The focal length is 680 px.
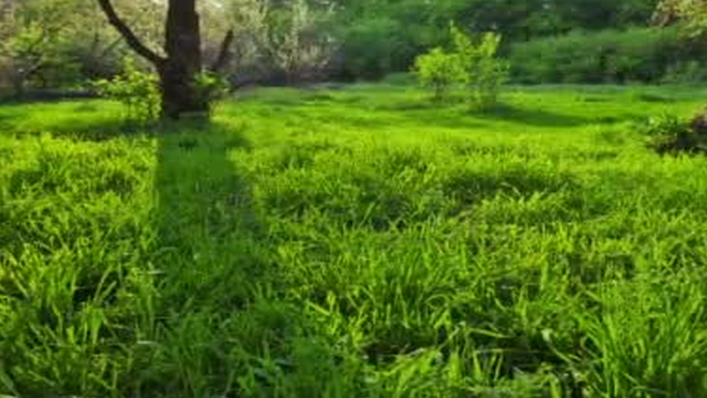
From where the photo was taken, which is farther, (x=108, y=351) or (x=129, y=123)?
(x=129, y=123)

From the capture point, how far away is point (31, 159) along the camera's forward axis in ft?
19.2

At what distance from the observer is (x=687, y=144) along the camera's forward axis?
730 cm

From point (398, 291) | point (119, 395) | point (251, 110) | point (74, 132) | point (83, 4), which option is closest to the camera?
point (119, 395)

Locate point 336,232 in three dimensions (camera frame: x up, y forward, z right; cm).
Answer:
(-17, 351, -8)

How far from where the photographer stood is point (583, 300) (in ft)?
8.68

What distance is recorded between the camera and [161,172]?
5492mm

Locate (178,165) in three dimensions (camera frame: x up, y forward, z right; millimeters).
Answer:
(293, 5822, -1483)

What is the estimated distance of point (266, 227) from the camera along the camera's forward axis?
3.80m

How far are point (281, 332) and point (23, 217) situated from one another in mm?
2284

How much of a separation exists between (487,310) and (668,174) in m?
3.55

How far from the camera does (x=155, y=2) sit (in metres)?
28.1

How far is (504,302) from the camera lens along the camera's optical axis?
2.75 meters

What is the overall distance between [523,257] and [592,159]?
12.5 ft

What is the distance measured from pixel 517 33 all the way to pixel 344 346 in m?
51.0

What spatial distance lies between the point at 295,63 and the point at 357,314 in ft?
116

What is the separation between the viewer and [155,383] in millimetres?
2126

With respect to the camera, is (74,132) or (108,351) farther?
(74,132)

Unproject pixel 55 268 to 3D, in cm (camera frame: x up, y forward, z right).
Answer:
(-27, 274, -117)

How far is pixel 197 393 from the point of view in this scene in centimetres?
196

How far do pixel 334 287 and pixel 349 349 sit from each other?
62cm

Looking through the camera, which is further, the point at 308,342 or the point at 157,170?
the point at 157,170

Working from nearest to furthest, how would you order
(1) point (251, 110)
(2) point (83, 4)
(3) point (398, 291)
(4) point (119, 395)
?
(4) point (119, 395) → (3) point (398, 291) → (1) point (251, 110) → (2) point (83, 4)
